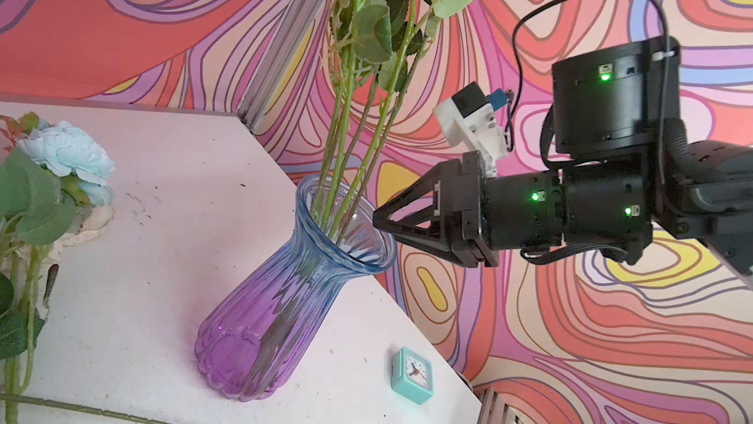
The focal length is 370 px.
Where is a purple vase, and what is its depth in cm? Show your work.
Pixel: (259, 332)
Endpoints: (225, 395), (363, 198)
Apparent span = √((363 - 225)² + (395 - 198)²) = 241 px
Real span ≈ 22.8 cm
Depth = focal length × real span / apparent span = 370 × 22.8 / 241 = 35.0 cm
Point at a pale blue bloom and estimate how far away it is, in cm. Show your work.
Pixel: (58, 147)
Endpoints: (54, 173), (82, 130)
Apparent span = √((82 - 54)² + (173 - 130)²) = 51 px
Real span ≈ 4.5 cm
Depth = focal length × real span / apparent span = 370 × 4.5 / 51 = 32.6 cm
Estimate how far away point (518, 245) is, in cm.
28.5
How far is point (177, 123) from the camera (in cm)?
60.1
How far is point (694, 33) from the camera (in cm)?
48.1
